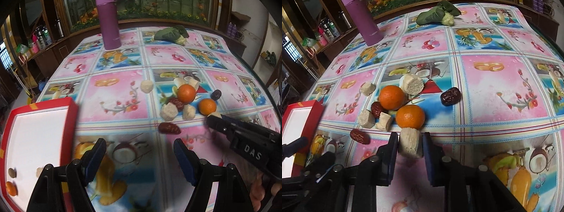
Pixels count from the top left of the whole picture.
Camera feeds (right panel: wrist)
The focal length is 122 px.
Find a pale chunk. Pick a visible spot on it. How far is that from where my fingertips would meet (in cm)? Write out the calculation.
Where the fingertips would meet: at (410, 139), depth ≈ 12.9 cm
Pale chunk: at (410, 143), depth ≈ 10.9 cm
Ahead = object depth − fingertip depth = 10.9 − 12.9 = -2.0 cm
Right of the fingertips ≈ 0.0 cm
Down from the fingertips ≈ -0.2 cm
Distance = √(ahead² + right² + down²) = √((-2.0)² + 0.0² + (-0.2)²) = 2.0 cm
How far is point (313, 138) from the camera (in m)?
0.20
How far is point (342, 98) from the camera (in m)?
0.23
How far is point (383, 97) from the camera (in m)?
0.15
